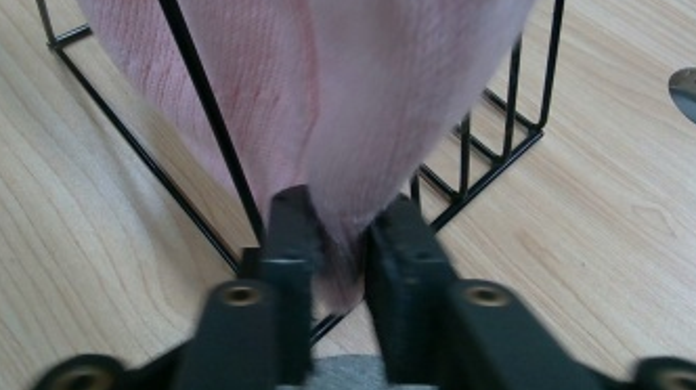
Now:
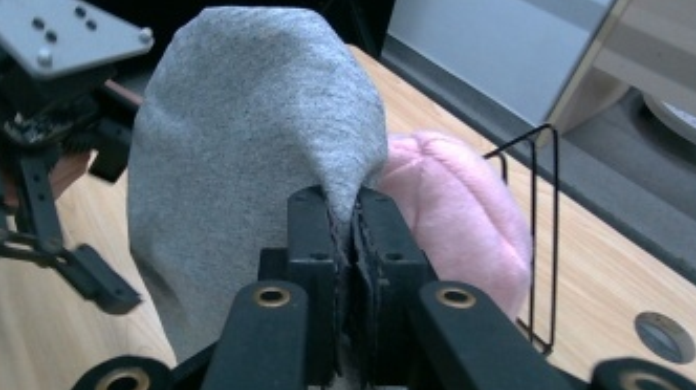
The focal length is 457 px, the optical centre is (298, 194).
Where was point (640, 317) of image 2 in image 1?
[675, 79]
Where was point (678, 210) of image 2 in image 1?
hidden
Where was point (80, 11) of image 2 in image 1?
out of view
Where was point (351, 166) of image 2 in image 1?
moved
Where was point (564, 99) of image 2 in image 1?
out of view
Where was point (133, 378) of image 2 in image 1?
on the gripper
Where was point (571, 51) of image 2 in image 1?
out of view
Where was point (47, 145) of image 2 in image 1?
out of view
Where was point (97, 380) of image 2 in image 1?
on the gripper
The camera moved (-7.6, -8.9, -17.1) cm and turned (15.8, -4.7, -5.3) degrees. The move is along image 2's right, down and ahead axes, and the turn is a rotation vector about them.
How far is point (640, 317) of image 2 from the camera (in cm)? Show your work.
In image 1: (675, 79)
Lens distortion: small
Corrected for the turn = (675, 79) rotated by (-15.8, 4.7, 5.3) degrees = (737, 242)
Shift in x = 737 - 640 = 97 px
Pixels from centre = 737 - 298 = 439 px
Depth = (focal length * move right - pixels from centre * move ahead) / shift = (457 * (-7.6) - 439 * (-17.1)) / 97 = (-3473.2 - (-7506.9)) / 97 = 4033.7 / 97 = 41.6 cm
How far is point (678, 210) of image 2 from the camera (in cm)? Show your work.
In image 1: hidden, so can't triangulate
Depth by eye ~ 136.5 cm
